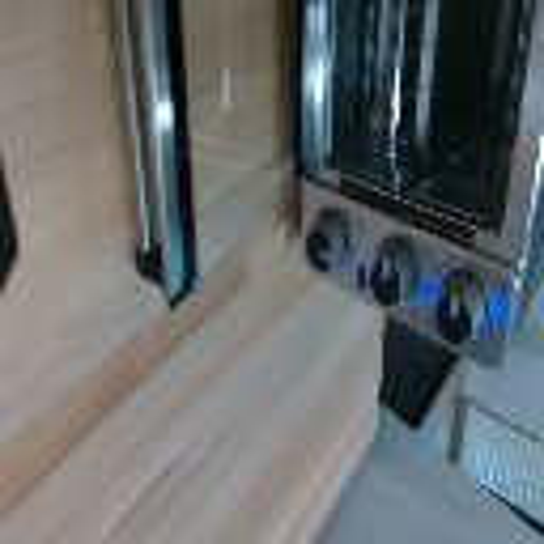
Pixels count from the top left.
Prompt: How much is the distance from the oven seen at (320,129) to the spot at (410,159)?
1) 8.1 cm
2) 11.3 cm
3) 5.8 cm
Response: 1

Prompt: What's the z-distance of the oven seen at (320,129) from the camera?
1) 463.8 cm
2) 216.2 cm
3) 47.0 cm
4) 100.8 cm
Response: 3

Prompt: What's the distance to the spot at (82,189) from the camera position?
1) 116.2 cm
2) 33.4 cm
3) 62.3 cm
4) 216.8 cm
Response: 2

